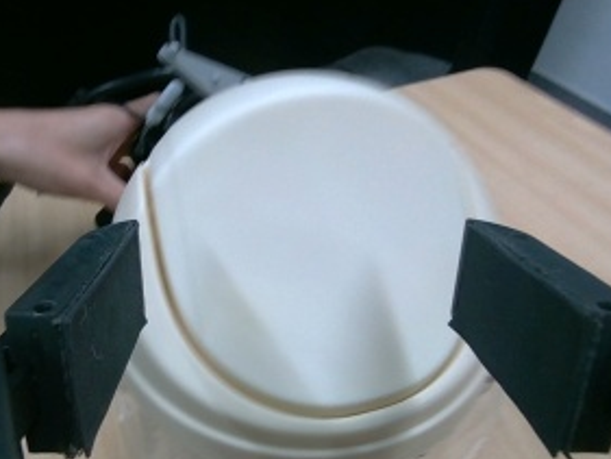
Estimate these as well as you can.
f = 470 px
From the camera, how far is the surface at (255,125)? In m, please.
0.13
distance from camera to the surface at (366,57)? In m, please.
1.54
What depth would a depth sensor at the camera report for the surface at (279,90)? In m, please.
0.14
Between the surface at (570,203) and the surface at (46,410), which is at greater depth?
surface at (570,203)
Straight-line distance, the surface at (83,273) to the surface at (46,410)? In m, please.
0.02
